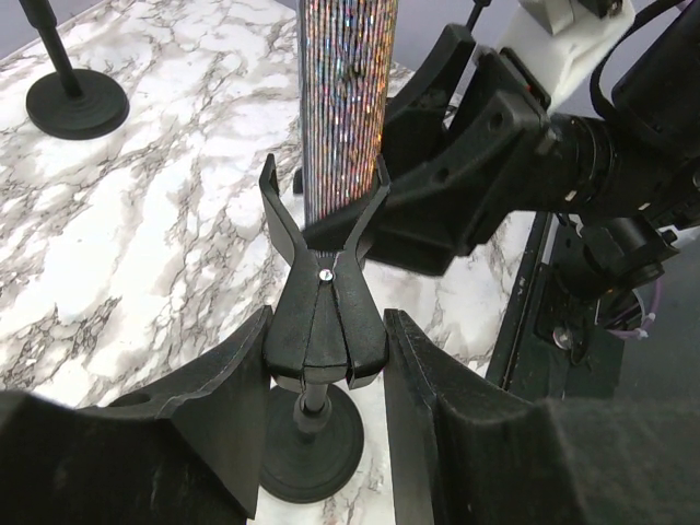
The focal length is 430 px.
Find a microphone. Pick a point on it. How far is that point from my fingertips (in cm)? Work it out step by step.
Where the fingertips would meet: pixel (334, 321), depth: about 14.9 cm
Microphone: pixel (347, 98), depth: about 17.5 cm
Forward = object depth - fingertip depth = 17.5 - 14.9 = 2.6 cm
Right of the fingertips: about 0.4 cm
Down from the fingertips: about -8.8 cm
Distance = sqrt(forward^2 + right^2 + down^2) = sqrt(2.6^2 + 0.4^2 + (-8.8)^2) = 9.2 cm
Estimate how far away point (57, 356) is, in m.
0.391
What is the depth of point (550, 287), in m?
0.547
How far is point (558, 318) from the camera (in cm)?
52.5
